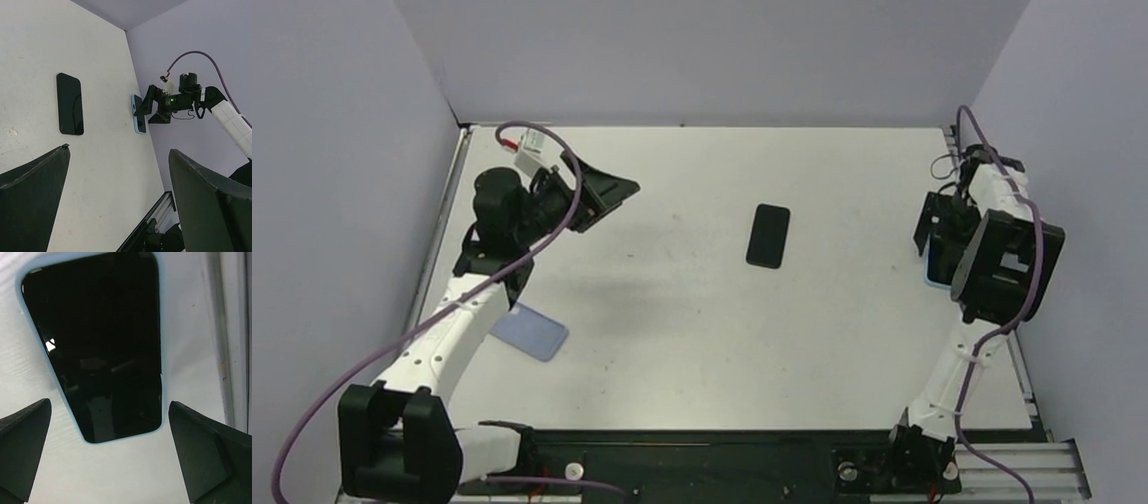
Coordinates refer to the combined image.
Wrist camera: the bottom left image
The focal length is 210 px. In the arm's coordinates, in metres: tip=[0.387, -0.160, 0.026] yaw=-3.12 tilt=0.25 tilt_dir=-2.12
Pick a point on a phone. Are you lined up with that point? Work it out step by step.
Phone: at (99, 352)
Going straight down, the gripper lands at: (108, 397)
Offset right in the image ≈ -0.006 m
Offset up in the image ≈ 0.039 m
Image right, in the arm's axes = (cos(yaw), sin(yaw)) = (cos(-3.12), sin(-3.12)) = (-1.000, -0.022)
Image up, in the arm's axes = (-sin(yaw), cos(yaw)) = (0.022, -1.000)
Move = offset right · image right + offset up · image up = -0.006 · (-1.000, -0.022) + 0.039 · (0.022, -1.000) = (0.007, -0.039) m
Target = tip + move = (0.387, -0.160) + (0.007, -0.039) = (0.394, -0.199) m
Distance to move = √(0.007² + (-0.039)²) = 0.040 m
Lined up (within 0.02 m)? 0.040 ≥ 0.02, so no
